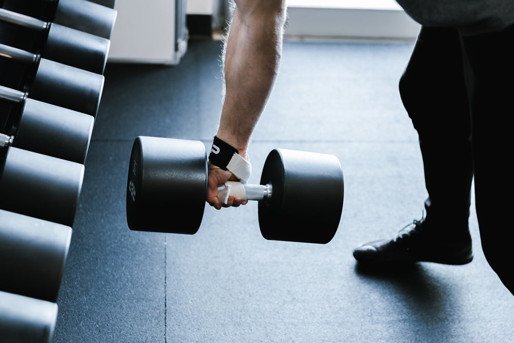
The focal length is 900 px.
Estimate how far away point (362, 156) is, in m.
2.680
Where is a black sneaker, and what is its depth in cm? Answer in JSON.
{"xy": [416, 248], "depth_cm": 209.4}
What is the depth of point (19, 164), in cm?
146.6
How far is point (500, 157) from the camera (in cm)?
151.8
